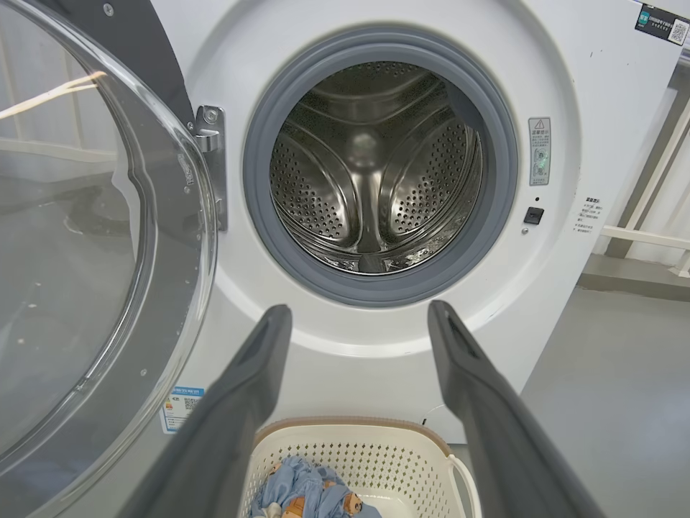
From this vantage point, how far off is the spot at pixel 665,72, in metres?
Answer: approx. 0.338 m
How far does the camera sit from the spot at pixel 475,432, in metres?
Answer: approx. 0.074 m
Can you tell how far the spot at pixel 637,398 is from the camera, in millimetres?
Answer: approx. 789 mm
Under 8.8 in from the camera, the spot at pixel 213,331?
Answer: no
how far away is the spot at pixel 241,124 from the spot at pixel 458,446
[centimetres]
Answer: approx. 60.8 cm
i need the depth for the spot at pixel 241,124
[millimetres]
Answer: approx. 370 mm
